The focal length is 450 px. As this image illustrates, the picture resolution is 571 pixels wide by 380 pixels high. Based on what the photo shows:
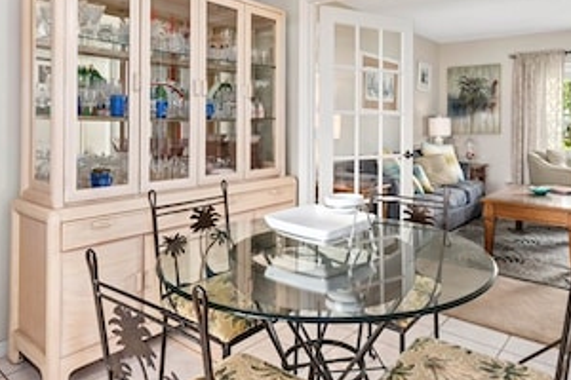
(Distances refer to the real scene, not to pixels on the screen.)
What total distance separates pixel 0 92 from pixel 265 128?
63.6 inches

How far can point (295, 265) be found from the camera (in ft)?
5.50

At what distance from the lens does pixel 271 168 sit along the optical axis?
10.7ft

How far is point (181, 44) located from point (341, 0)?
1.22 m

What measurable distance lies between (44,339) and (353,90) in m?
2.41

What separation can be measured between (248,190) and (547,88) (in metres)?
5.13

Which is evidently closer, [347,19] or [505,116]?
[347,19]

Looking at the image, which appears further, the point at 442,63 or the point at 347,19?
the point at 442,63

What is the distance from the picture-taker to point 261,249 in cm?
189

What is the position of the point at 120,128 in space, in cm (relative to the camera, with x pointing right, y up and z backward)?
(-87, 36, -242)

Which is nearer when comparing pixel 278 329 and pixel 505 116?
pixel 278 329

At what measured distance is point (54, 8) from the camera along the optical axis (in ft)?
6.70

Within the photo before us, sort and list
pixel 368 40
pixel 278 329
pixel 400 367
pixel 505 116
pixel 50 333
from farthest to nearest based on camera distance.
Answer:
pixel 505 116 → pixel 368 40 → pixel 278 329 → pixel 50 333 → pixel 400 367

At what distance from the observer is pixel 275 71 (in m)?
3.18

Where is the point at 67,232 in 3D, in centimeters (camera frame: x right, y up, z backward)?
(-96, -16, -212)

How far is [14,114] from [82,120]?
422 mm

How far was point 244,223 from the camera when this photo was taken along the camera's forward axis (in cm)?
258

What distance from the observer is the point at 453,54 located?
6732 mm

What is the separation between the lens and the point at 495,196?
14.2 ft

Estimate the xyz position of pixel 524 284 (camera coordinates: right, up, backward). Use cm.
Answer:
(181, -67, -347)

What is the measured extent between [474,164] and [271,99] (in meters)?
4.50

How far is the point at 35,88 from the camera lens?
2.27m

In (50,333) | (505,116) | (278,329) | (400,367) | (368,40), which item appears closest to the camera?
(400,367)
